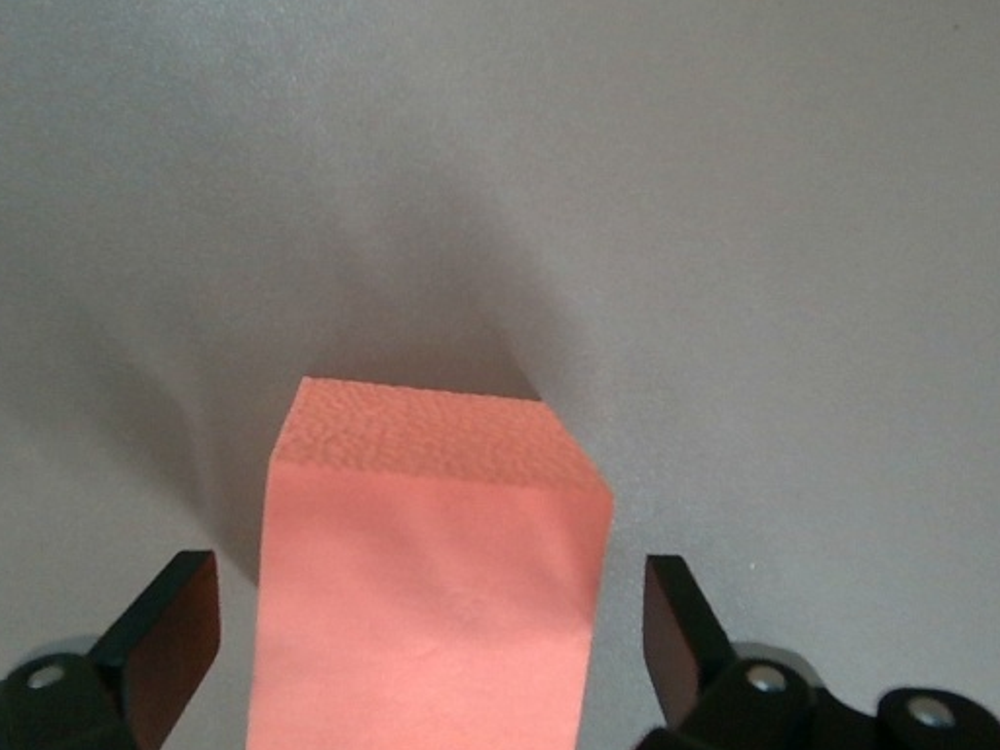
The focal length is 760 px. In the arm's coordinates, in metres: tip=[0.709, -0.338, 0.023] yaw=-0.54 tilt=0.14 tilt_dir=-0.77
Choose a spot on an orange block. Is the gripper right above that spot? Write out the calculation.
Orange block: pixel (431, 599)
Going straight down, the gripper lands at: (430, 599)
Error right in the picture ≈ -0.001 m
Error up in the picture ≈ 0.018 m
Picture right, in the arm's axes = (cos(yaw), sin(yaw)) = (cos(-0.54), sin(-0.54)) = (0.858, -0.514)
Picture up, in the arm's axes = (-sin(yaw), cos(yaw)) = (0.514, 0.858)
Move = error right × picture right + error up × picture up = -0.001 × (0.858, -0.514) + 0.018 × (0.514, 0.858) = (0.008, 0.016) m
New position = tip + move = (0.709, -0.338) + (0.008, 0.016) = (0.717, -0.322) m
Length of the move = √(0.008² + 0.016²) = 0.018 m
Lined up (within 0.02 m)? 0.018 < 0.02, so yes
